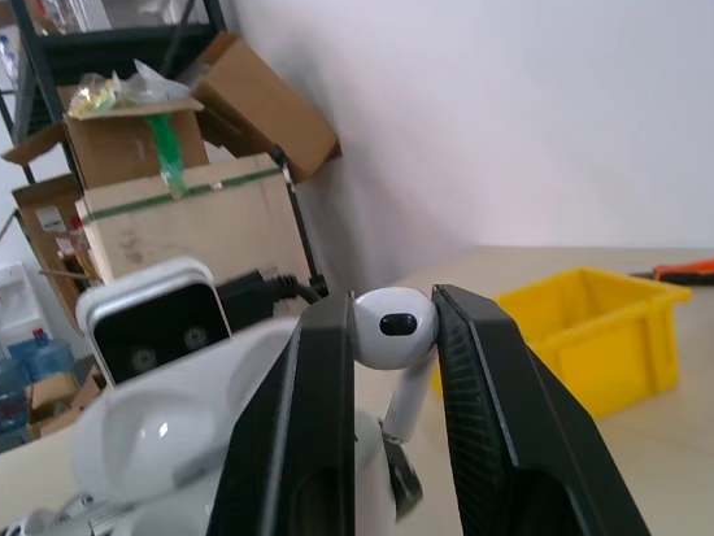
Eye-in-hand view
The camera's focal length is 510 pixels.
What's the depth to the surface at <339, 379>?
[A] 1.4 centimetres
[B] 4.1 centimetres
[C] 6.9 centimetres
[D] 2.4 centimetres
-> [C] 6.9 centimetres
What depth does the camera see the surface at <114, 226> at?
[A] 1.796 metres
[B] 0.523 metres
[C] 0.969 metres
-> [C] 0.969 metres
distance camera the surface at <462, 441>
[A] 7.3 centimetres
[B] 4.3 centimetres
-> [A] 7.3 centimetres
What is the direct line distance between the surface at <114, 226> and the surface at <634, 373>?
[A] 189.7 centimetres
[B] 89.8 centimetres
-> [B] 89.8 centimetres
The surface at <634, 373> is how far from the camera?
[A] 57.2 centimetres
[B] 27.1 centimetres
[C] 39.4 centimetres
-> [C] 39.4 centimetres
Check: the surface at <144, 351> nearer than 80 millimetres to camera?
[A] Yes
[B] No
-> [B] No
